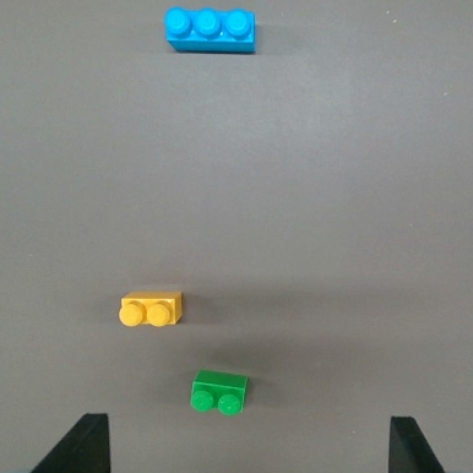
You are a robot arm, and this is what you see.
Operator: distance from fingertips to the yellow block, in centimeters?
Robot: roughly 38.6 cm
